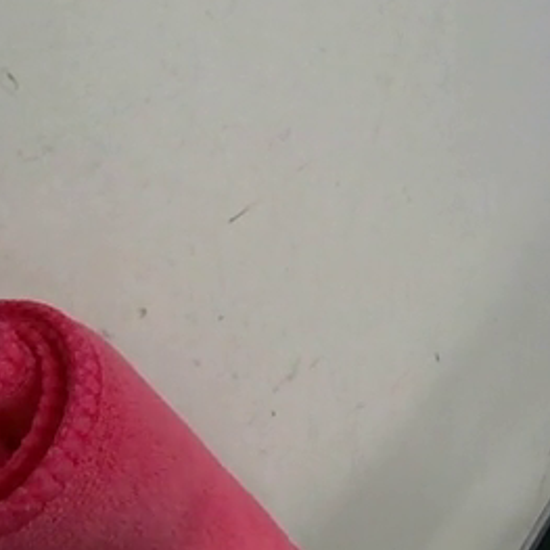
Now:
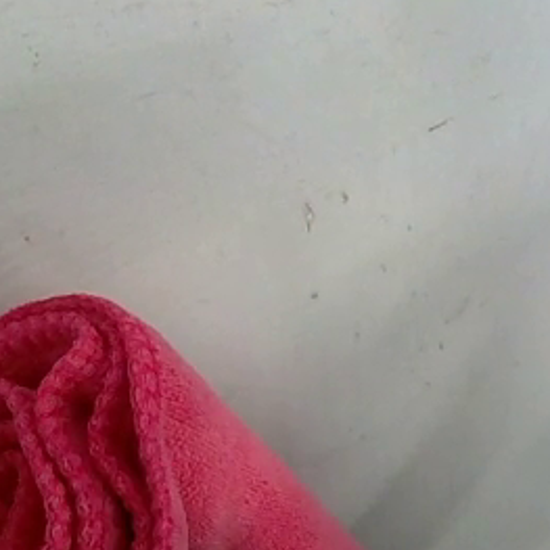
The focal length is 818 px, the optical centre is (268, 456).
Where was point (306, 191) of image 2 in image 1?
[99, 318]
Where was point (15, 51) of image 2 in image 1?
out of view
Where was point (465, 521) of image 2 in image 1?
out of view
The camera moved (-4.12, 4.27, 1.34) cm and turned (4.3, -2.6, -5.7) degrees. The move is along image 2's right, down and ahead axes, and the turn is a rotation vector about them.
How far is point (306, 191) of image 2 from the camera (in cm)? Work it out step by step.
Same point in image 1: (99, 318)
Lens distortion: small
With the camera's turn undone = (99, 318) rotated by (-4.3, 2.6, 5.7) degrees = (150, 367)
Shift in y = 367 - 191 = 176 px
Pixels from centre = 367 - 456 = -89 px
Depth = (focal length * move down - pixels from centre * move ahead) / shift = (818 * 4.27 - (-89) * 1.34) / 176 = (3492.86 - (-119.26)) / 176 = 3612.12 / 176 = 20.5 cm
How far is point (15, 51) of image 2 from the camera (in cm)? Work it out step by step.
Same point in image 1: out of view, so can't triangulate
Estimated depth ~ 14.3 cm
